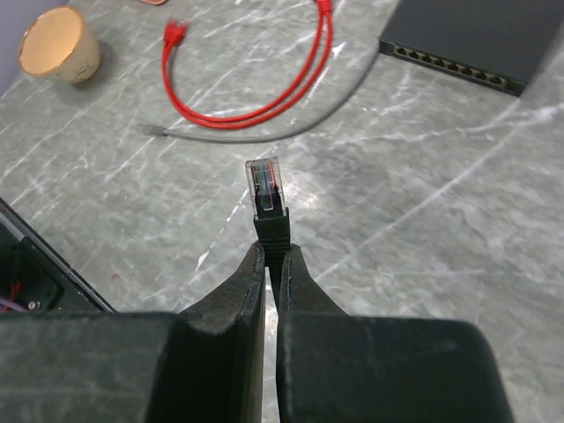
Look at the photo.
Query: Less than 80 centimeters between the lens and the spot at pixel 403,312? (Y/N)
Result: Y.
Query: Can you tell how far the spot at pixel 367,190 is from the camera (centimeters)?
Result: It's roughly 37.1 centimeters from the lens.
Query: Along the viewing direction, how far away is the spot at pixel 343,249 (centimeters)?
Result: Looks like 36.3 centimeters.
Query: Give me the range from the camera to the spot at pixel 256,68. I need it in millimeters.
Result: About 451 millimeters from the camera.
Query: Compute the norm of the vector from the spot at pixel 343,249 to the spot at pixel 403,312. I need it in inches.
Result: My estimate is 3.3 inches.
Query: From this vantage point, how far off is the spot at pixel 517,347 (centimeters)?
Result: Its depth is about 30.0 centimeters.
